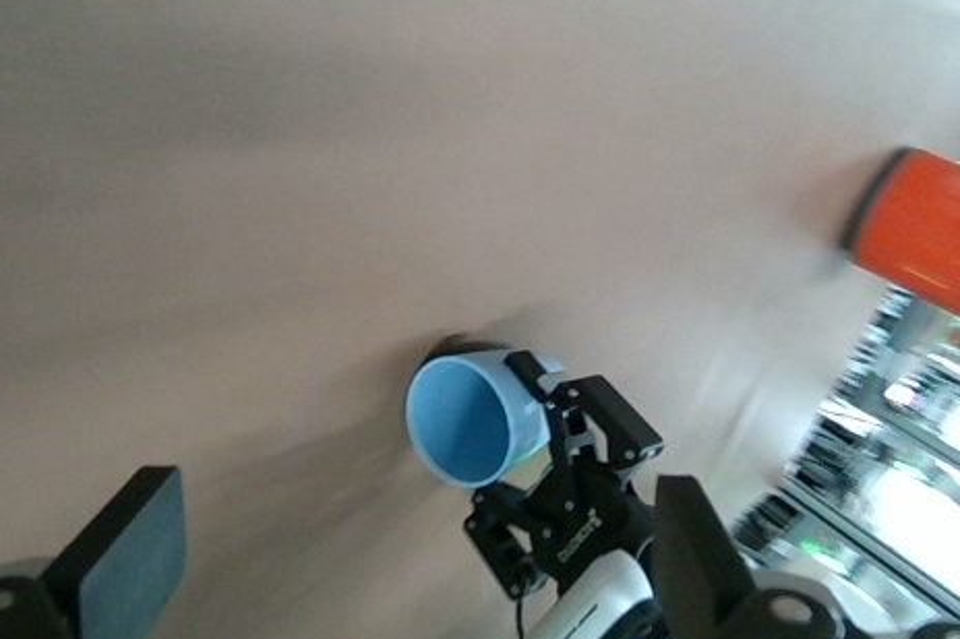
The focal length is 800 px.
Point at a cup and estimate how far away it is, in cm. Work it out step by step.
Position in the image: (474, 418)
Endpoints: (444, 355), (503, 473)
Apparent span = √((503 - 444)² + (473 - 355)²) = 132 px
Actual span ≈ 8.0 cm
Distance = focal length × actual span / apparent span = 800 × 8.0 / 132 = 48.5 cm
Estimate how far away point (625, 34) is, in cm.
49.3
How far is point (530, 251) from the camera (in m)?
0.53
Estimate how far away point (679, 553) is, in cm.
13.0
